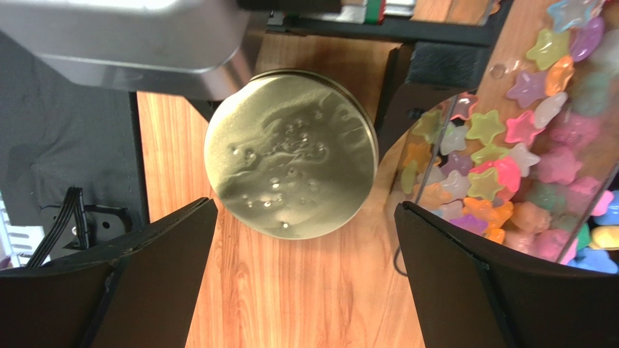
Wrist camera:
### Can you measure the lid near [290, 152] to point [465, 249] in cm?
8.2

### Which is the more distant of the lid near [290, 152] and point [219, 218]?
point [219, 218]

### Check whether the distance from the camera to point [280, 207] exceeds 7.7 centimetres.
Yep

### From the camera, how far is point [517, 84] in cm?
18.1

